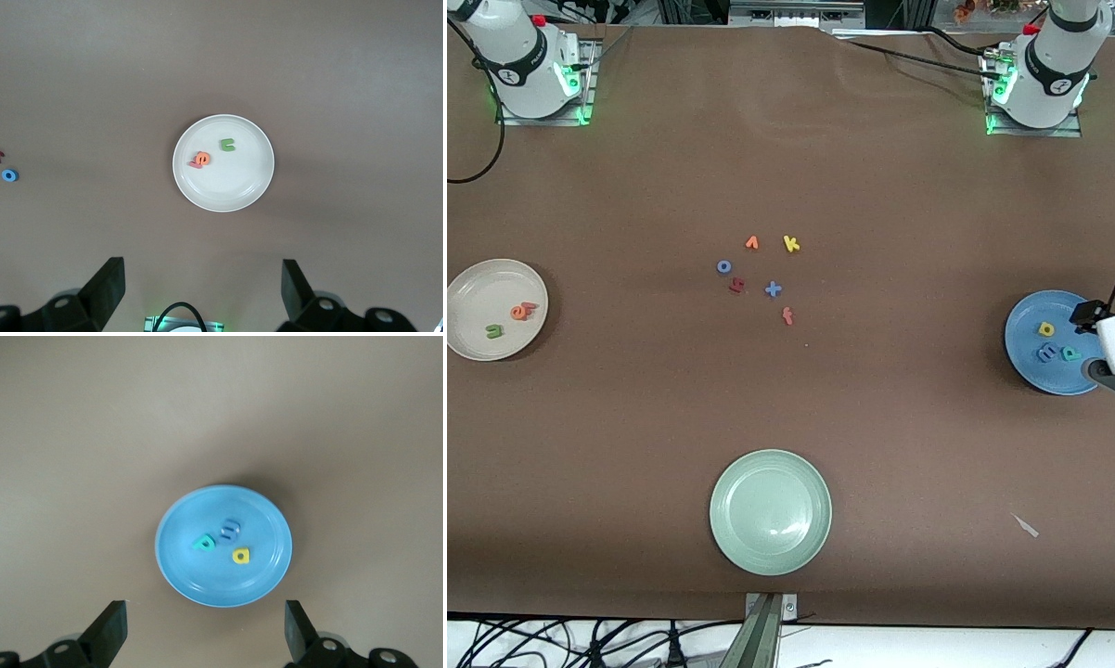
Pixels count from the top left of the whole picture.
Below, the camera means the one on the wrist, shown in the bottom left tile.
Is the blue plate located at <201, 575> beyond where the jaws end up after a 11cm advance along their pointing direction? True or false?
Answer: true
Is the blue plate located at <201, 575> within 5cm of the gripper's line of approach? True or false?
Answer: false
